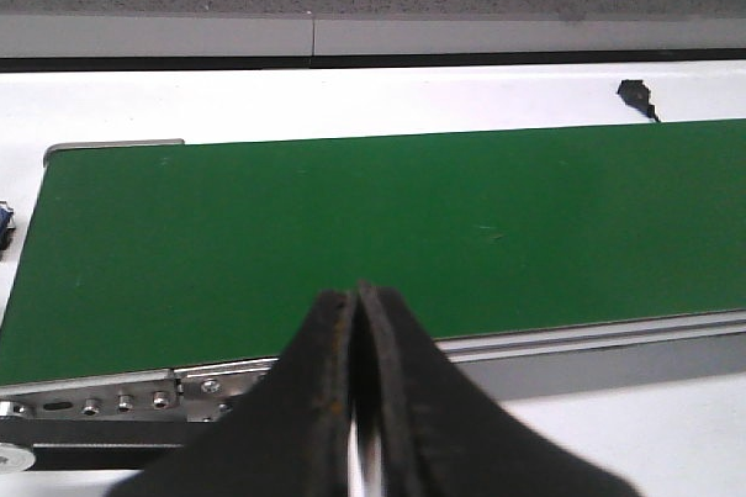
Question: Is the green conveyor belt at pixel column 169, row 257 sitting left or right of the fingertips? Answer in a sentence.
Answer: Relative to the gripper, the green conveyor belt at pixel column 169, row 257 is on the left.

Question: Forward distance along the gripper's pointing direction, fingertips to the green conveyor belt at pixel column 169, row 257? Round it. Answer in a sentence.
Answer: Ignoring sideways offset, the green conveyor belt at pixel column 169, row 257 is ahead of the fingertips along the tool axis by 19cm.

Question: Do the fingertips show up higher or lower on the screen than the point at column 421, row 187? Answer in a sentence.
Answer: In the photo, the fingertips appear lower than the point at column 421, row 187.

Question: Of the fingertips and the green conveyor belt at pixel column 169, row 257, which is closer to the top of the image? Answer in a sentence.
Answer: The green conveyor belt at pixel column 169, row 257 is closer to the top edge than the fingertips.

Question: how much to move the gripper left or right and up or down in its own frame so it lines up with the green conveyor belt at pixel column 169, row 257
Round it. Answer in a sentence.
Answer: The in-plane displacement from the gripper axis to the green conveyor belt at pixel column 169, row 257 amounts to 9cm left and 7cm down.

